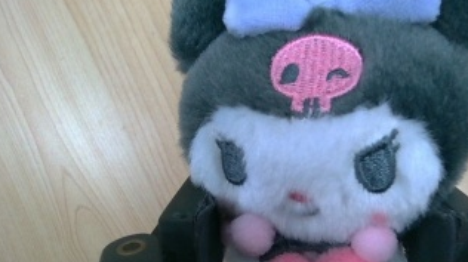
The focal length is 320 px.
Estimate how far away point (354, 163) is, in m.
0.070
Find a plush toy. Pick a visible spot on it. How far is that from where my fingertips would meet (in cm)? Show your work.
Where the fingertips would meet: at (307, 185), depth ≈ 11.2 cm
Plush toy: at (332, 101), depth ≈ 6.7 cm
Forward = object depth − fingertip depth = 6.7 − 11.2 = -4.5 cm
Right of the fingertips ≈ 0.2 cm
Down from the fingertips ≈ -2.0 cm
Straight-line distance = √(forward² + right² + down²) = √((-4.5)² + 0.2² + (-2.0)²) = 4.9 cm
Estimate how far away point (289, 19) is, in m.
0.066
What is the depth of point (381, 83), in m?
0.066
